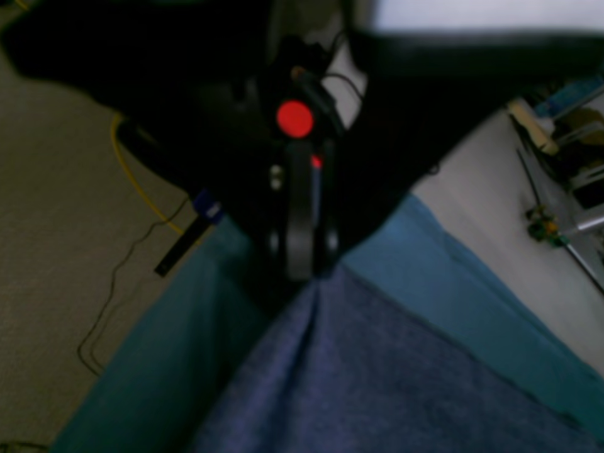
How much greater is the camera distance to point (21, 251) than to point (541, 335)? [metres] Digits only.
0.388
How far does point (122, 177) lie from the point of view of this shot? [metres] Digits only.
0.984
What's the range from the camera to point (89, 121)? [metres] Digits only.
1.004
